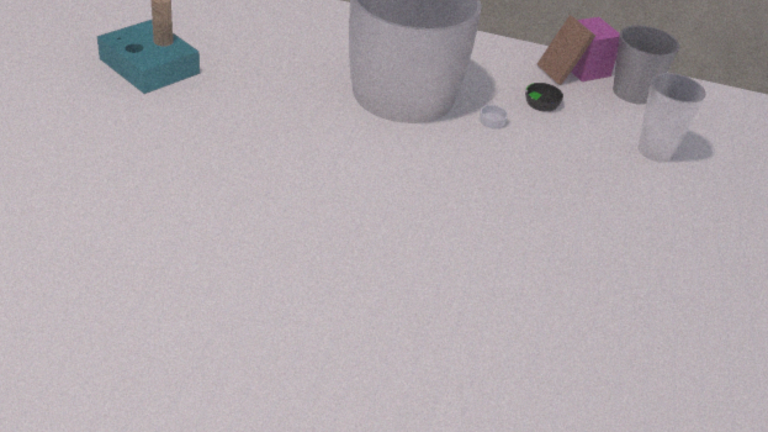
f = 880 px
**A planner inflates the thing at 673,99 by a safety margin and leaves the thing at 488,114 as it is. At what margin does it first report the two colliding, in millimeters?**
167 mm

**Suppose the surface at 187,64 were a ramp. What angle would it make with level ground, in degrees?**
90 deg

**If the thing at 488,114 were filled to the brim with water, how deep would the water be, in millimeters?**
11 mm

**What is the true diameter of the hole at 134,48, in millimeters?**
22 mm

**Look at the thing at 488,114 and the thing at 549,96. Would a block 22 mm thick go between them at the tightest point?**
yes

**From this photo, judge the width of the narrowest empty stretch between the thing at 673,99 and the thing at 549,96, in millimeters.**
111 mm

